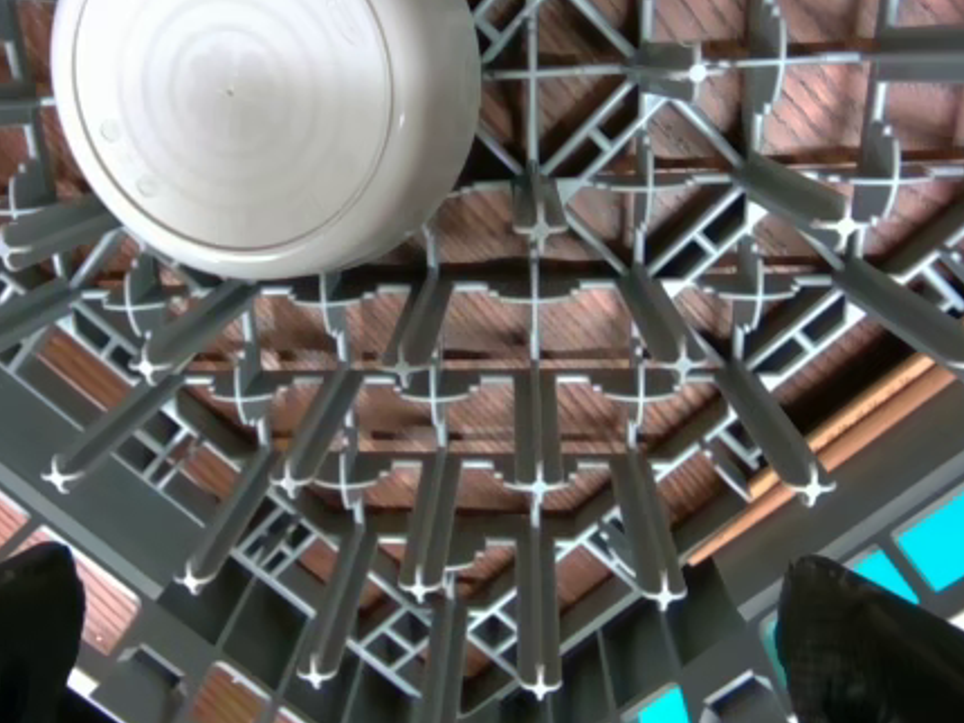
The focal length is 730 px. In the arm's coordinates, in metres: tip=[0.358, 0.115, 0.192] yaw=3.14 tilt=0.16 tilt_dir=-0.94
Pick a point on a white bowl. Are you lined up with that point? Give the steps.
White bowl: at (268, 59)
Where the gripper would land: (480, 255)
Error right in the image ~ -0.049 m
Error up in the image ~ 0.067 m
Image right, in the arm's axes = (cos(yaw), sin(yaw)) = (cos(3.14), sin(3.14)) = (-1.000, 0.002)
Image up, in the arm's axes = (-sin(yaw), cos(yaw)) = (-0.002, -1.000)
Move = error right * image right + error up * image up = -0.049 * (-1.000, 0.002) + 0.067 * (-0.002, -1.000) = (0.049, -0.067) m
Goal = tip + move = (0.358, 0.115) + (0.049, -0.067) = (0.407, 0.048) m
Distance to move = sqrt(0.049**2 + (-0.067)**2) = 0.083 m
Lined up (within 0.02 m)? 0.083 >= 0.02, so no
